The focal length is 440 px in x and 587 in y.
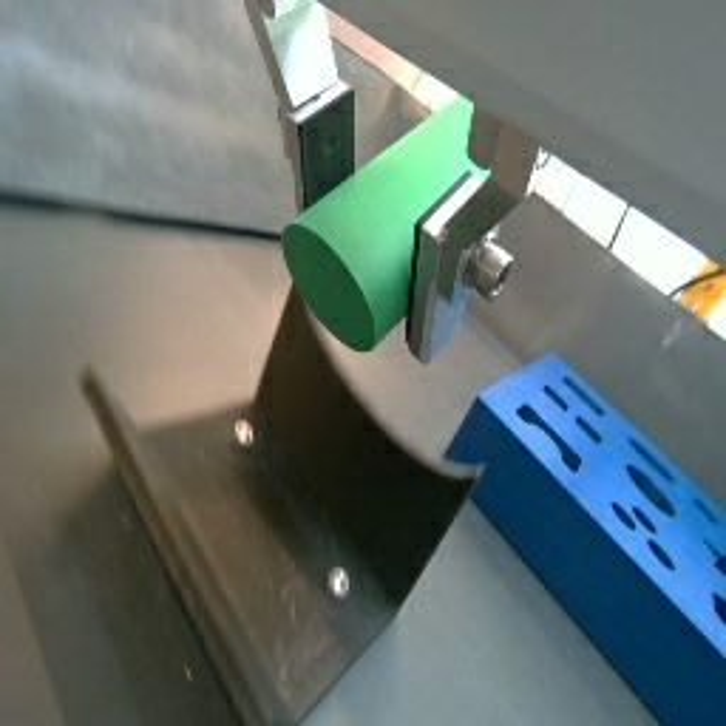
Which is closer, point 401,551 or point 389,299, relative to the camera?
point 389,299

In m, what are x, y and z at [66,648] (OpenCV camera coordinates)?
(-0.095, 0.070, 0.144)

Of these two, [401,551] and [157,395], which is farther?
[157,395]

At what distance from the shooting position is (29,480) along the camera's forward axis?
6.81 inches

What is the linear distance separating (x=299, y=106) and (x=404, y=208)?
38mm

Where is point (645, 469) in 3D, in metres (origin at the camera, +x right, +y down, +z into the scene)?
(0.252, 0.069, 0.380)

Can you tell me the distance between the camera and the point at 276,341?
0.246m

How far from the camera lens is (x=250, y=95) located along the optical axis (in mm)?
440

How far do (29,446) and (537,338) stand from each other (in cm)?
53.7

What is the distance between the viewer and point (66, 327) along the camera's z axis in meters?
0.235

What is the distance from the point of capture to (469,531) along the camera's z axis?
0.291 metres

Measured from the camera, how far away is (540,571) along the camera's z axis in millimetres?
293

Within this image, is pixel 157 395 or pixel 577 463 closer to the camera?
pixel 157 395

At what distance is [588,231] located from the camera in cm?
54.7

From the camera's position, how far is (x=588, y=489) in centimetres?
29.5

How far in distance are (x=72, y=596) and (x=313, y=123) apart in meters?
0.146

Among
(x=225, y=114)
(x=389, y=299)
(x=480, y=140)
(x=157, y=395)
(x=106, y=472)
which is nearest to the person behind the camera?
(x=480, y=140)

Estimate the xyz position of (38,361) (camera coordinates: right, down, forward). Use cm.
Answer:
(-15.3, 0.0, 21.2)

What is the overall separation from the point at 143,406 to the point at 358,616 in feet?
0.436

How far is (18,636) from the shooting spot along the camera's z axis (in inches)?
5.50

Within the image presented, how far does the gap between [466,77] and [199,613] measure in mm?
128

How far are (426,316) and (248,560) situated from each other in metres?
0.119

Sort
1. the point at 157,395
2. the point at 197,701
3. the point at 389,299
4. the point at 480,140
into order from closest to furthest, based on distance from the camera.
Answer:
1. the point at 480,140
2. the point at 389,299
3. the point at 197,701
4. the point at 157,395
